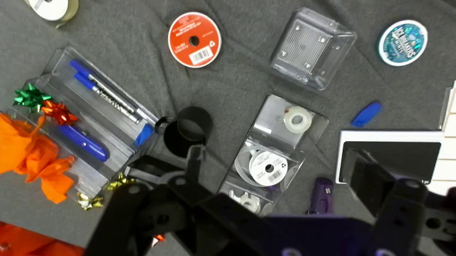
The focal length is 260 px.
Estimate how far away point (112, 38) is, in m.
0.528
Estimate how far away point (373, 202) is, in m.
0.131
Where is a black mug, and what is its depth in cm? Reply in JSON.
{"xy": [199, 118], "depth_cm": 50.8}
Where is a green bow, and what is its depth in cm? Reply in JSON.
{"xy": [31, 98], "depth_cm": 53.1}
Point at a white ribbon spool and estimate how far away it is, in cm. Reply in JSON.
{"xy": [260, 165], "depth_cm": 57.5}
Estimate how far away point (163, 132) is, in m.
0.497
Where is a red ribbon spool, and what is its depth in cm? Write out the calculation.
Location: (183, 37)
Endpoints: (167, 40), (221, 40)
Size in the image = 221 - 167 = 54 px
Actual size: about 10.4 cm
Depth = focal length * actual size / size in the image = 260 * 10.4 / 54 = 50.1 cm
